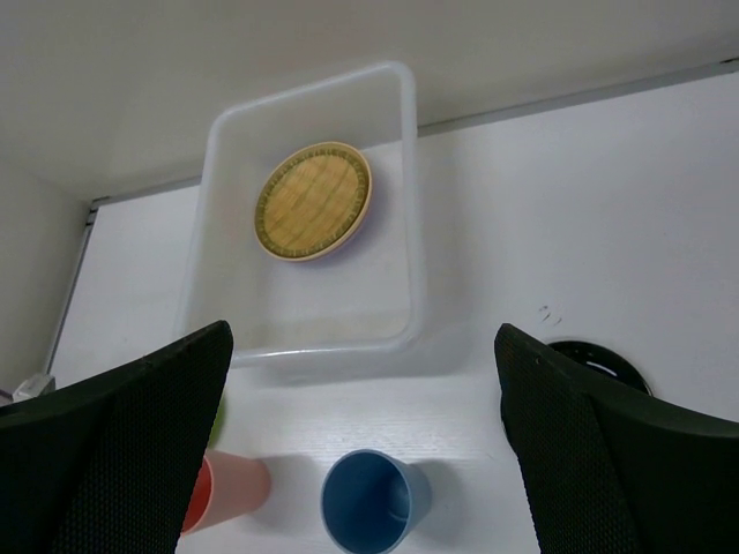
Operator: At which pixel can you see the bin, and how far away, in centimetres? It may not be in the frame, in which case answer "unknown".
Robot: x=410, y=209, 49.6cm
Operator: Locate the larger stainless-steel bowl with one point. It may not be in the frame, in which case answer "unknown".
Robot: unknown
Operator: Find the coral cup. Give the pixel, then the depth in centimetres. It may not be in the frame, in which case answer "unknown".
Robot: x=231, y=488, 48.0cm
